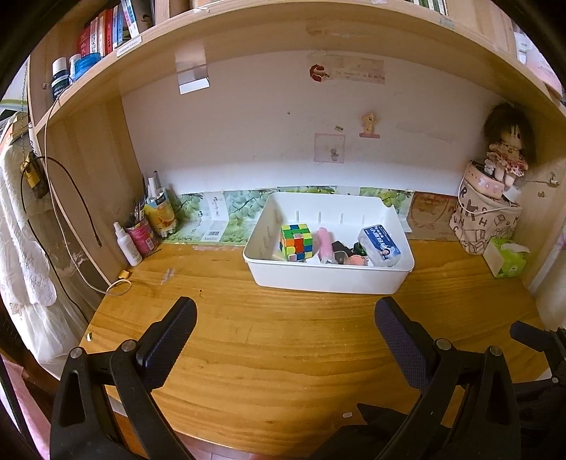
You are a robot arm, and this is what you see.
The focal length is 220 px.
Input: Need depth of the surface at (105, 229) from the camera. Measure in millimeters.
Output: 415 mm
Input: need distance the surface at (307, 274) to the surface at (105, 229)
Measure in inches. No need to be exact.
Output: 20 in
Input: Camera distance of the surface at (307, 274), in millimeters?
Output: 375 mm
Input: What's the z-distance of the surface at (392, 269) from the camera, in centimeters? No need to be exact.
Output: 33 cm
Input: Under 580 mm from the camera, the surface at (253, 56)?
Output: yes
